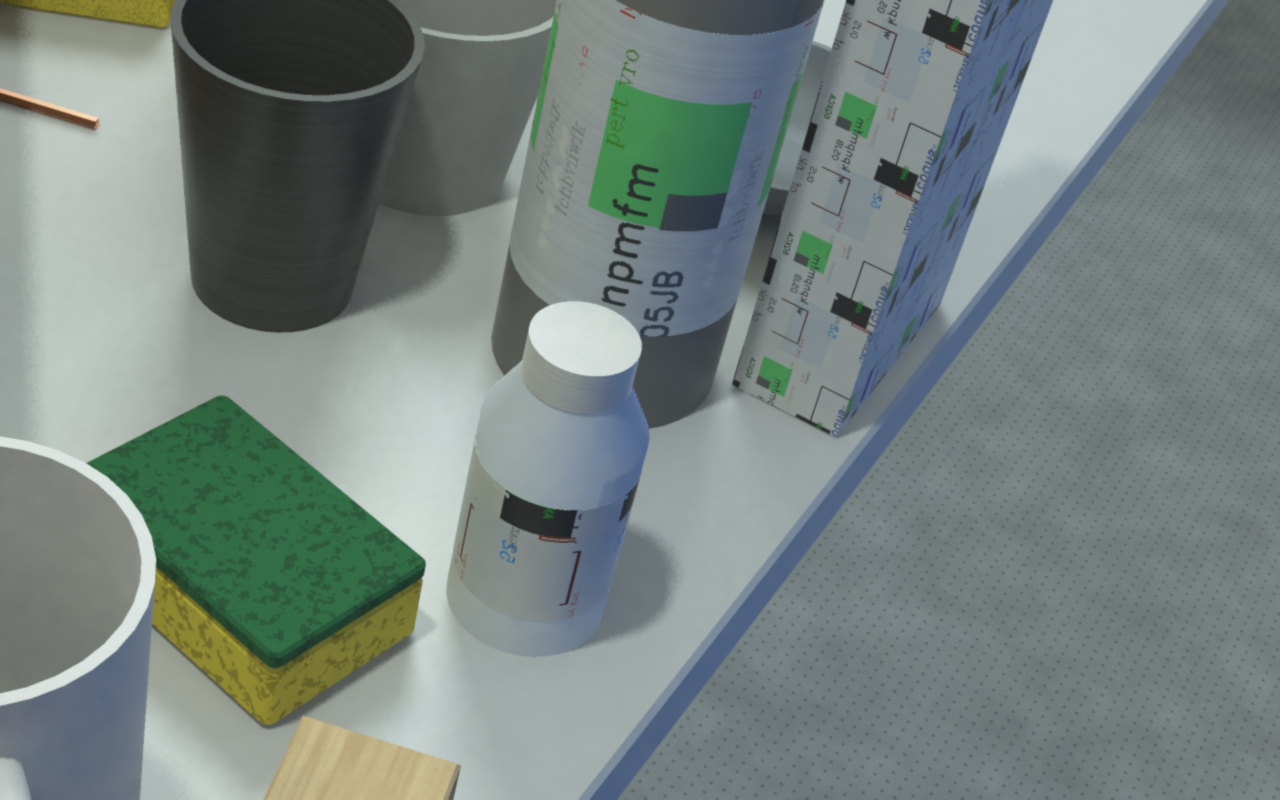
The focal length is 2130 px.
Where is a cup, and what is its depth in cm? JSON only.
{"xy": [287, 152], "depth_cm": 63.0}
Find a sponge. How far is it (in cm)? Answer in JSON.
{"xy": [262, 559], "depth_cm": 57.2}
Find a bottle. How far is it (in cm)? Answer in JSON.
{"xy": [550, 485], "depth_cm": 56.1}
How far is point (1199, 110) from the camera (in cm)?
245.8
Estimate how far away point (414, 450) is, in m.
0.659
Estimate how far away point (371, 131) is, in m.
0.638
